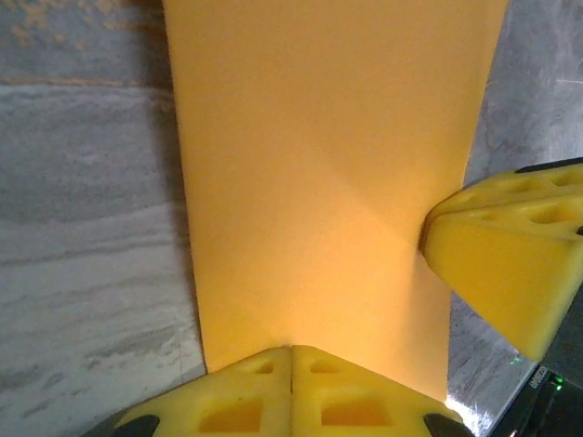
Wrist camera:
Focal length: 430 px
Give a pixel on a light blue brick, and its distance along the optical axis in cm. I can't spot any light blue brick.
How much is the distance from the paper seen at <331, 135> to point <501, 117>? No need to be exact. Roughly 9cm.
